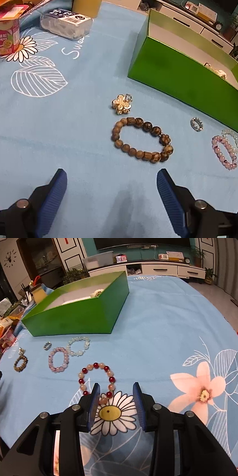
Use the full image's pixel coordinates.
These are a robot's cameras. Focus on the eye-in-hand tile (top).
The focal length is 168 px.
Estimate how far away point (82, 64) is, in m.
0.23
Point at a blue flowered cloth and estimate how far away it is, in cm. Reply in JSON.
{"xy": [2, 124], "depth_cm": 14.4}
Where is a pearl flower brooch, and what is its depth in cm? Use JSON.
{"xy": [122, 104], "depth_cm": 19.1}
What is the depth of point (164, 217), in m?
0.14
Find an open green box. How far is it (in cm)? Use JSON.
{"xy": [190, 78], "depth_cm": 21.1}
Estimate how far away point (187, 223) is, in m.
0.07
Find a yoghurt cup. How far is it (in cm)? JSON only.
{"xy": [4, 34], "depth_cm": 17.0}
